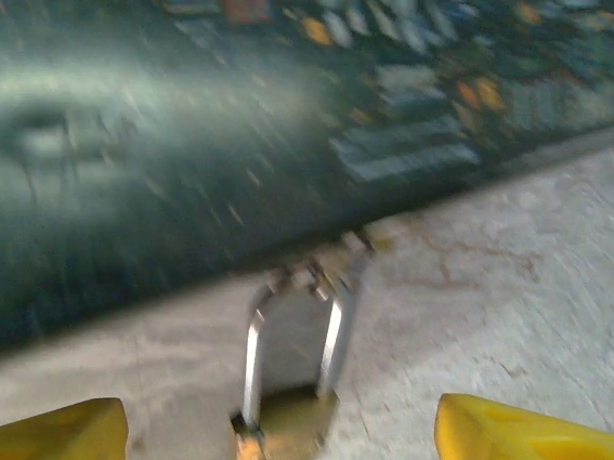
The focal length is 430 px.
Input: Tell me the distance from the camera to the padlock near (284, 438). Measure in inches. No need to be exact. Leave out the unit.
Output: 4
